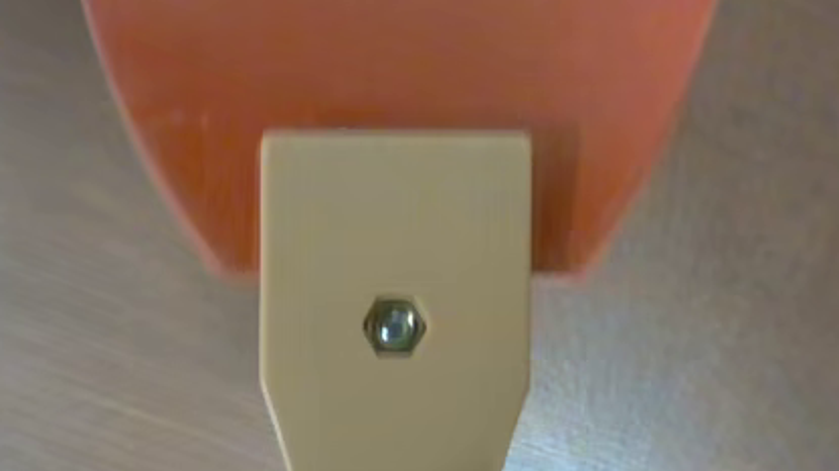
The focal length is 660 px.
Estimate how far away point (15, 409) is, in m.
0.163
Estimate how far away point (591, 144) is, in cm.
7.9
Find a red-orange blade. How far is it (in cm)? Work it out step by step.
Position in the image: (245, 53)
Edge pixels: (130, 121), (670, 121)
Span in the image = 670 - 130 = 540 px
Real span ≈ 6.7 cm
Distance = focal length · real span / span in the image = 660 · 6.7 / 540 = 8.2 cm
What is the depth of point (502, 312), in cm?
7.5
